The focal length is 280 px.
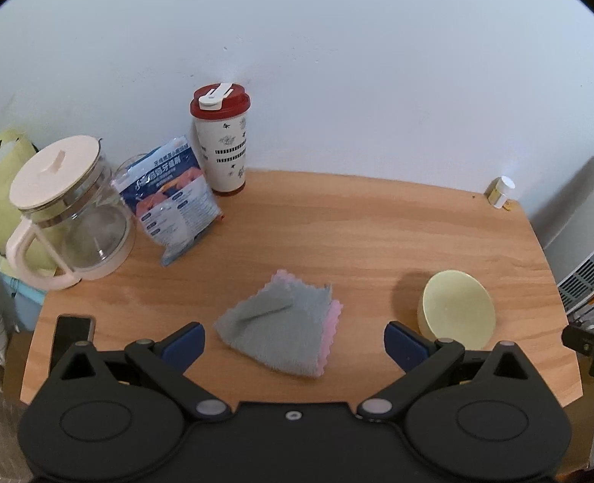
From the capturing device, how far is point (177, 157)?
0.37 metres

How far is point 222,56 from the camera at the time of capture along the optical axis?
34.3 centimetres

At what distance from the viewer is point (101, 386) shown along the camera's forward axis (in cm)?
5.5

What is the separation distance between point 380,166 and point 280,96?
0.23 metres

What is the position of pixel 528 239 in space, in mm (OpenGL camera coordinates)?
(502, 11, -473)

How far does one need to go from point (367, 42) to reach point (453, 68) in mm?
144

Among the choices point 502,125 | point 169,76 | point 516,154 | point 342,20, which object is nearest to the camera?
point 342,20

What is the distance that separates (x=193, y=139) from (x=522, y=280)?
648 mm

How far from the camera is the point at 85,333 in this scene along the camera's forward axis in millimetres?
294

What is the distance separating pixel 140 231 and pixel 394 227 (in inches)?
16.46

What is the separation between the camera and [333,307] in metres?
0.34

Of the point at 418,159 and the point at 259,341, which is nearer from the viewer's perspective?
the point at 259,341

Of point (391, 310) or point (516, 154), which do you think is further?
point (516, 154)

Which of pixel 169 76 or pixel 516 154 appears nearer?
pixel 169 76

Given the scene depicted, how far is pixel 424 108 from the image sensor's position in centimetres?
40.4

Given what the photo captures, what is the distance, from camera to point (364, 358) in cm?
32.6

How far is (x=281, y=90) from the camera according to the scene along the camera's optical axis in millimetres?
393

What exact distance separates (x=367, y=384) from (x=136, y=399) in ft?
1.02

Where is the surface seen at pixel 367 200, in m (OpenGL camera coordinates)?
(0.123, 0.072, -0.489)

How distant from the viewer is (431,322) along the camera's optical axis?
33.2cm

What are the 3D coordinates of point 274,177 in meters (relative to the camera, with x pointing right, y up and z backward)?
(-0.041, 0.116, -0.509)

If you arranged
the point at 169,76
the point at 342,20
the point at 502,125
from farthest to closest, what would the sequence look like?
the point at 502,125 > the point at 169,76 > the point at 342,20

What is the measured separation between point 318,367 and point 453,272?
0.684ft
